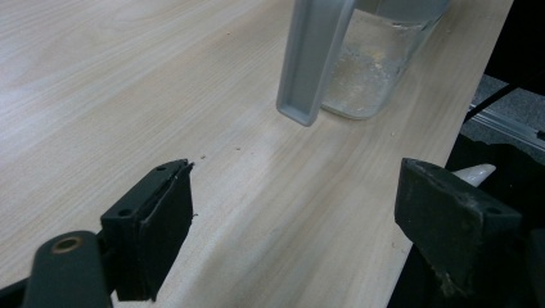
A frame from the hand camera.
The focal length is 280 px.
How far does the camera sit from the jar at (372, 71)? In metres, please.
about 0.151 metres
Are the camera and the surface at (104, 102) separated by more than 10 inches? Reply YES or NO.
NO
